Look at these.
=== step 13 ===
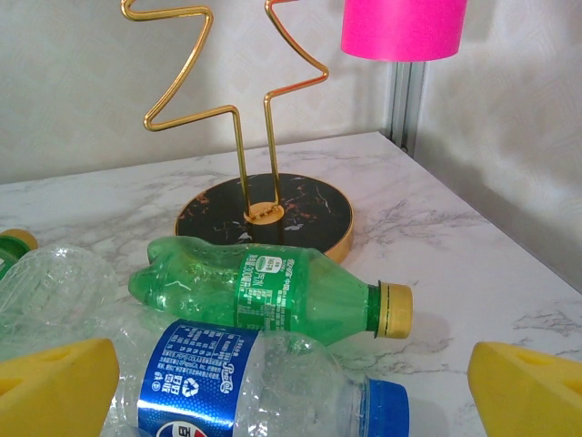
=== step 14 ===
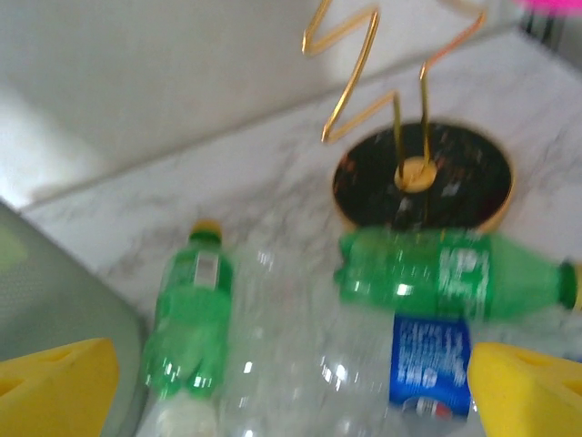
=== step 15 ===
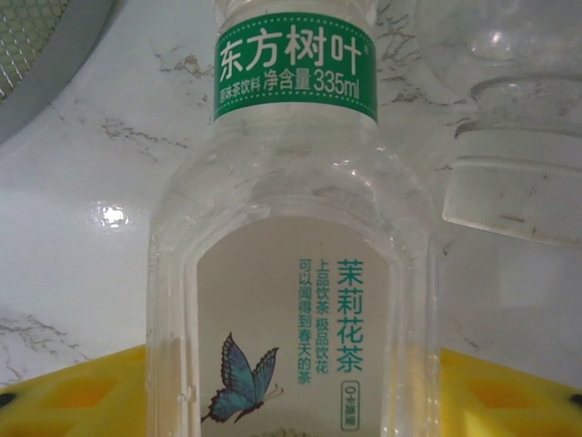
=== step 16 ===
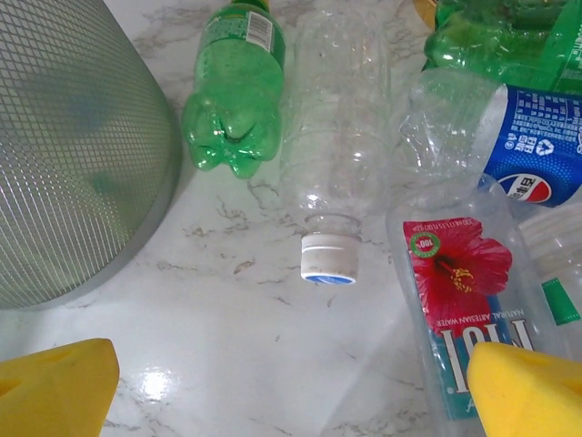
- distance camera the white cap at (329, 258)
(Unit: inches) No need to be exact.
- Approximately 7 inches
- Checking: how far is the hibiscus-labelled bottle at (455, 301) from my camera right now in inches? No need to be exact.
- Approximately 6 inches
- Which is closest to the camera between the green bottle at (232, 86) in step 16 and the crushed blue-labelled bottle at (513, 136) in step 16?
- The crushed blue-labelled bottle
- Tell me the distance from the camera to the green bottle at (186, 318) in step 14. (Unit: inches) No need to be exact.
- Approximately 11 inches
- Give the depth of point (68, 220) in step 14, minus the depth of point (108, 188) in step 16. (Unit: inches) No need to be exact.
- 11 inches
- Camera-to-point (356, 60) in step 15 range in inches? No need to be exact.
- Approximately 3 inches
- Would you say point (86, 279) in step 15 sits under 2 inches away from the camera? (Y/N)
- N
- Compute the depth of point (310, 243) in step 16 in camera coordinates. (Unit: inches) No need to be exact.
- Approximately 7 inches
